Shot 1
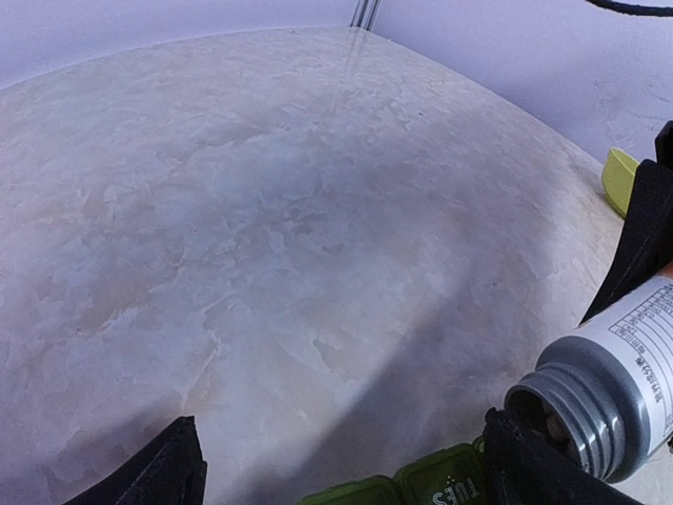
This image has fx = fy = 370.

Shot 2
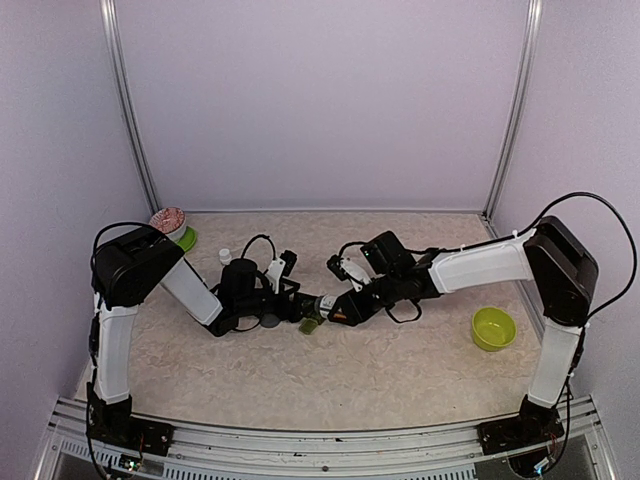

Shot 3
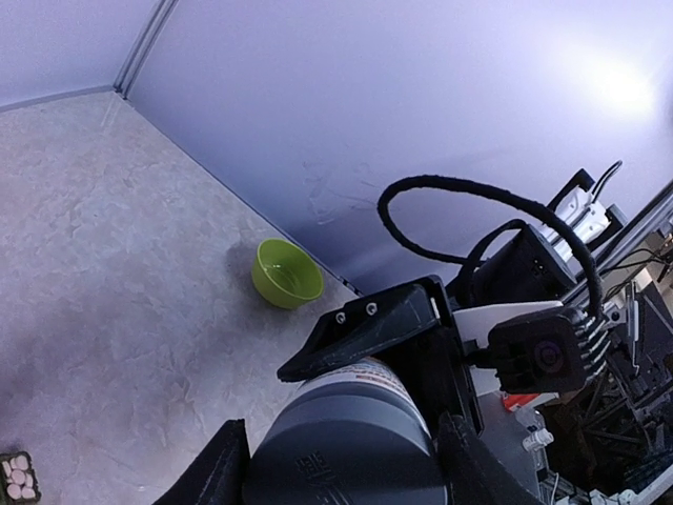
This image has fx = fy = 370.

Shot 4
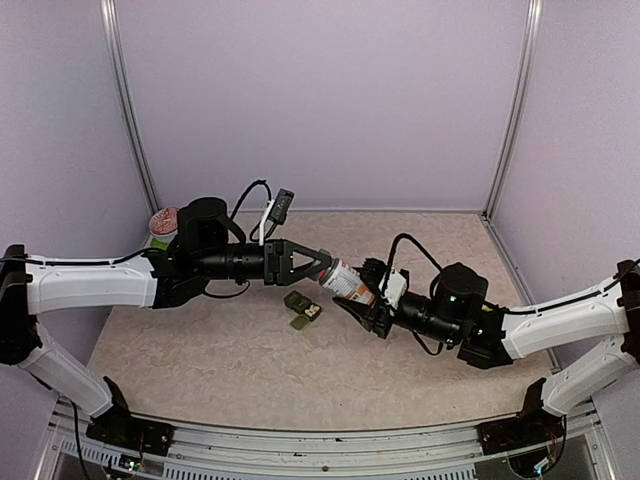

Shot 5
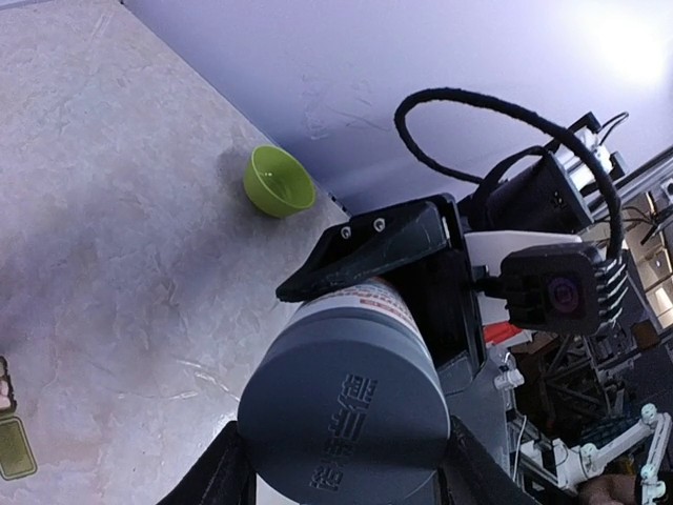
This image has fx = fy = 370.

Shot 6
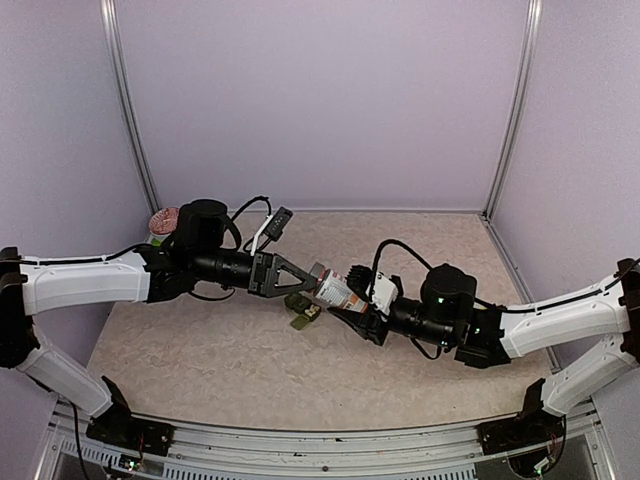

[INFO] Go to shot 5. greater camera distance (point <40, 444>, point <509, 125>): Point <509, 125>.
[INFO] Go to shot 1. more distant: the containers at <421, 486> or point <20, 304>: Point <20, 304>.
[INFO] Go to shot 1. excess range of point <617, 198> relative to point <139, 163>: 14.1 cm.
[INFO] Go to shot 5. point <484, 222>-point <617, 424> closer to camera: Point <484, 222>.
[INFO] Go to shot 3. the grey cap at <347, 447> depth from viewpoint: 7.7 cm.
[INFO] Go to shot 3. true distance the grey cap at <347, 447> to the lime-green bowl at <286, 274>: 49.8 cm.
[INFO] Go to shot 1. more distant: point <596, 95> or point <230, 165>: Point <596, 95>.
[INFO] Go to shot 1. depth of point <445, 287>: 18.1 cm.
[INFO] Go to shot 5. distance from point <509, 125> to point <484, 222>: 48.9 cm.
